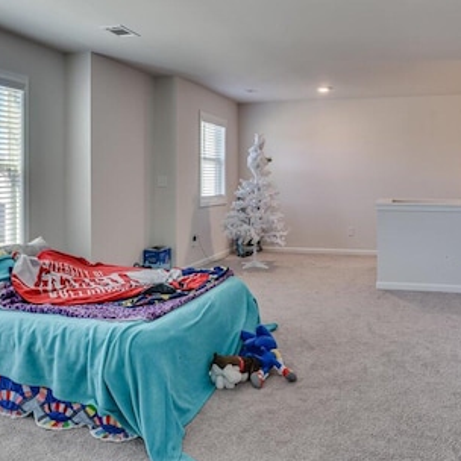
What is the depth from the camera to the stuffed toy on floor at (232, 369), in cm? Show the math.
Edges: (209, 371), (261, 371)
Real size across the line of sight ≈ 29.1 cm
Size in the image = 261 - 209 = 52 px
Focal length ≈ 460 px
Depth = focal length · real size / size in the image = 460 · 29.1 / 52 = 257.4 cm
